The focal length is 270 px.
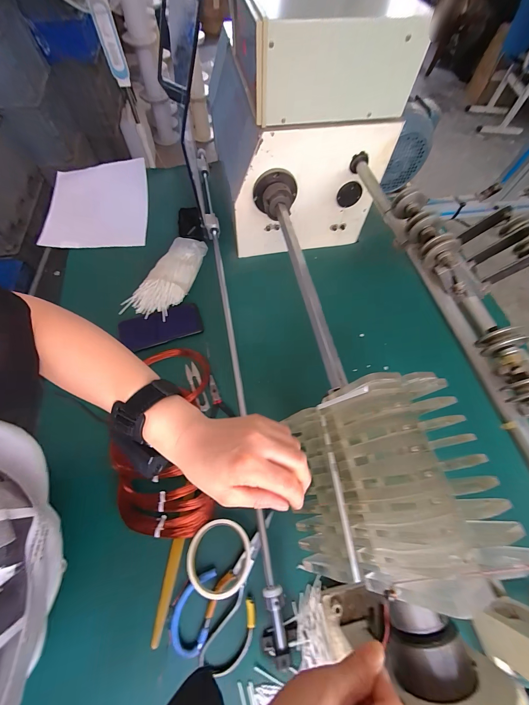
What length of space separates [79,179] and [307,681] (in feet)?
3.76

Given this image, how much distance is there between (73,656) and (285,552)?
11.69 inches

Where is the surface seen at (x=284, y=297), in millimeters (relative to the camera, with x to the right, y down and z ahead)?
(59, -160, 772)

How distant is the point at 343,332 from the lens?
32.89 inches

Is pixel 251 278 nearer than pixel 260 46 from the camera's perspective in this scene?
No

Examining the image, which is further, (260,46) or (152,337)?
(152,337)

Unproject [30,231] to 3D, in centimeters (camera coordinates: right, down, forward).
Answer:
(-120.7, -62.5, 137.2)

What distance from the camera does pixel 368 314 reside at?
0.81m

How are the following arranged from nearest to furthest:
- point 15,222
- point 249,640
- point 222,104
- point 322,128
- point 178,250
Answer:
point 249,640, point 322,128, point 178,250, point 222,104, point 15,222

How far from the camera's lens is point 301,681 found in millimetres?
185

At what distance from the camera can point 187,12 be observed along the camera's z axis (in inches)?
71.18

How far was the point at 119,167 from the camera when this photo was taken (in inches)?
32.78

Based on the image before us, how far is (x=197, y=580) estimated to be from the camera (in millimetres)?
370

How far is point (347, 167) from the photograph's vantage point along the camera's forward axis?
517 millimetres

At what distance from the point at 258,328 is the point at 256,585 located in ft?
1.99

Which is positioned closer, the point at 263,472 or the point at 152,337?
the point at 263,472

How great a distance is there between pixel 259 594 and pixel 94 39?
238.3cm

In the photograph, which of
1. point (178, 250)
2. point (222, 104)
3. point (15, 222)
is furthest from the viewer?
point (15, 222)

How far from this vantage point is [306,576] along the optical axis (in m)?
0.39

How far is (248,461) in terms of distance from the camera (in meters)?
0.21

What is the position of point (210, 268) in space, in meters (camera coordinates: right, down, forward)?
(-0.142, -0.221, 0.697)

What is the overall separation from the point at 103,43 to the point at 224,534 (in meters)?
2.00

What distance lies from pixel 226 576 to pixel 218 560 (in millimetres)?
23
